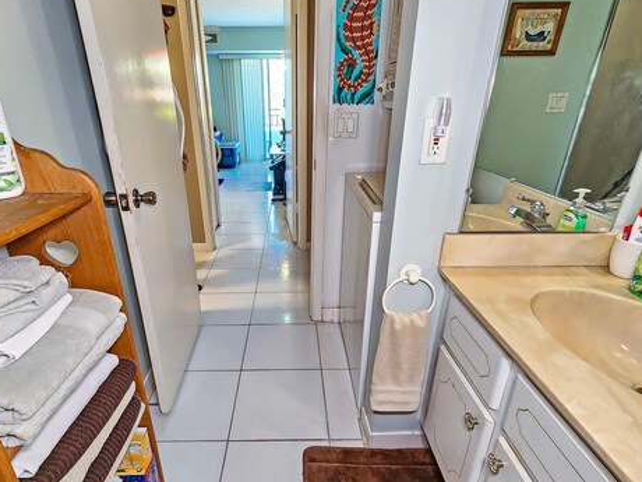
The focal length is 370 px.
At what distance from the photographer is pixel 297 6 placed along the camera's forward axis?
2.59 meters

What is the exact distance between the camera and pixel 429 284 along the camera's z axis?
3.89 ft

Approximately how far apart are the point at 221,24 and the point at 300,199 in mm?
4857

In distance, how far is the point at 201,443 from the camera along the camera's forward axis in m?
1.43

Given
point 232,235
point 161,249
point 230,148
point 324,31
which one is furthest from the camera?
point 230,148

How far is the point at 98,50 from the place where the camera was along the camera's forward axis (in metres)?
1.03

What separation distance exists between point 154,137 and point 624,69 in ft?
5.04

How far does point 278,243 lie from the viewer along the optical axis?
355cm

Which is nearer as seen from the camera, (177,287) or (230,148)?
(177,287)

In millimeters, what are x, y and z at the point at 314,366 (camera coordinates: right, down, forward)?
(-40, 684, 1922)

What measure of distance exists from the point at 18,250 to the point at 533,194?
148 cm

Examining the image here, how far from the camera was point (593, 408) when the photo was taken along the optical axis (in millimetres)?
637

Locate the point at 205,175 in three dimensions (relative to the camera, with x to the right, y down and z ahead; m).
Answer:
(-1.02, -0.56, 3.20)

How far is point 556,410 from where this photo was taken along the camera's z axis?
70 cm

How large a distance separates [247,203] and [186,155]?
77.6 inches

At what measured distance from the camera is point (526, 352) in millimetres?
780

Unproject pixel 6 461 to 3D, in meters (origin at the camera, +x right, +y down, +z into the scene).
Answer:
(-0.47, 0.33, 0.49)

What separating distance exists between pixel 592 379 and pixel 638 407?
0.24 feet

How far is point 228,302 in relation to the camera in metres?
2.52

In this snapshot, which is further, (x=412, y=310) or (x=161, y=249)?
(x=161, y=249)

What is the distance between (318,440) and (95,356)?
1078 millimetres

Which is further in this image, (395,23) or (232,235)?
(232,235)

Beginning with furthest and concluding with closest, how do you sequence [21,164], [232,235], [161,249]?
[232,235]
[161,249]
[21,164]
